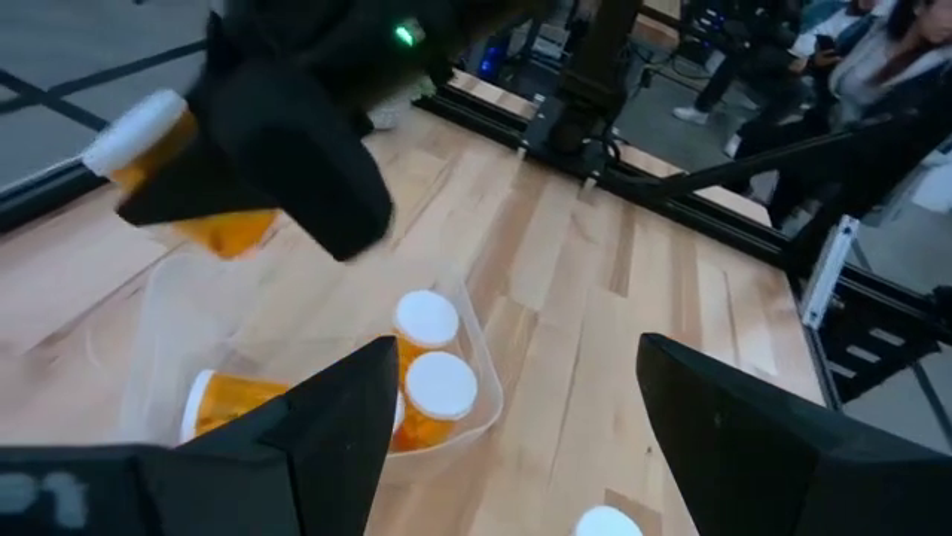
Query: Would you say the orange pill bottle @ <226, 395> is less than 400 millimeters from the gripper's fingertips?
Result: Yes
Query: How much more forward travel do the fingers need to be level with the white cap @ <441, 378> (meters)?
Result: 0.164 meters
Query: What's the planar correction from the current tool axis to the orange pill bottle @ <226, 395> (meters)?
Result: Left by 0.157 meters, down by 0.106 meters
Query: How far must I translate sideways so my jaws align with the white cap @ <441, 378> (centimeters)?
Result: Left by 3.5 centimeters
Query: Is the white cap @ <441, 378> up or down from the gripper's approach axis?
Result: Down
